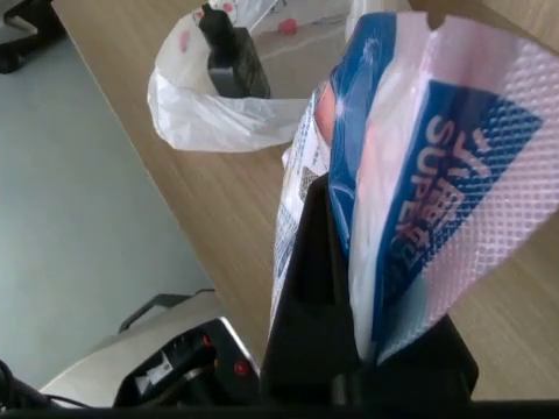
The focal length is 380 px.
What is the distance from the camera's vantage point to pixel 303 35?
1.703ft

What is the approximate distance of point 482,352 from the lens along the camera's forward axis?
1.077 ft

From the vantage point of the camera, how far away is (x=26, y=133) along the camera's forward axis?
1.676 m

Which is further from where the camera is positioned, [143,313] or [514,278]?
[143,313]

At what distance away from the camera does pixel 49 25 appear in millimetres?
1806

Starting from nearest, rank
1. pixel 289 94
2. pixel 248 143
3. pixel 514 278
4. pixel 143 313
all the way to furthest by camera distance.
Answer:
1. pixel 514 278
2. pixel 248 143
3. pixel 289 94
4. pixel 143 313

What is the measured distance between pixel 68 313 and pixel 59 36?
135.0cm

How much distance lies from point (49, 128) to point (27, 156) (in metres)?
0.144

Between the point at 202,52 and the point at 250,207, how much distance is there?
22.2cm

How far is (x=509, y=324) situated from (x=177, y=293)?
105.2 centimetres

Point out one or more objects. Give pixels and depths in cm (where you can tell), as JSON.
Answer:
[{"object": "packet", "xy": [436, 163]}, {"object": "bag", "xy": [226, 116], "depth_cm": 39.8}]

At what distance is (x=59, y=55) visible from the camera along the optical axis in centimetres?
183.3

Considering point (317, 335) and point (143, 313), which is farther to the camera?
point (143, 313)

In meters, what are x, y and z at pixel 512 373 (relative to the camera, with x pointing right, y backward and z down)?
(0.204, -0.316, 0.143)

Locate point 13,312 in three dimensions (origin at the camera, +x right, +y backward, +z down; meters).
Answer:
(-0.890, -1.337, 0.347)

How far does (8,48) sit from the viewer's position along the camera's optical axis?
1.807 m

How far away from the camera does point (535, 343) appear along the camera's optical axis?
321 mm

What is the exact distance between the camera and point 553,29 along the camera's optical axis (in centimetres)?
37.6
